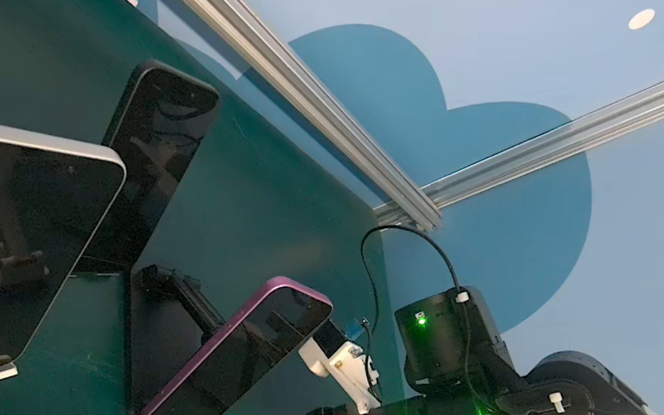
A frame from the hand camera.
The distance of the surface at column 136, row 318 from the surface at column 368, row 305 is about 436 mm.
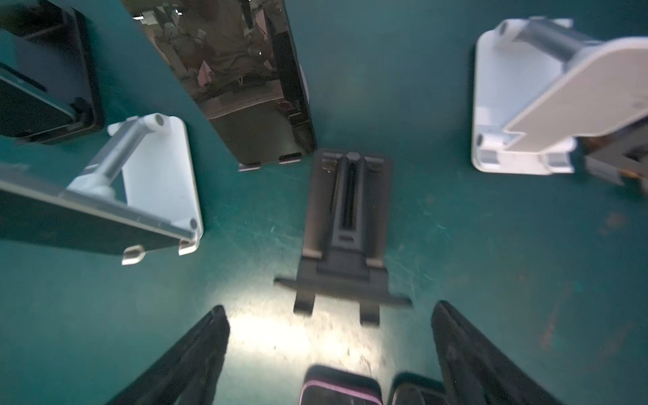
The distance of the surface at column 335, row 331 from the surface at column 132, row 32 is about 328 mm.
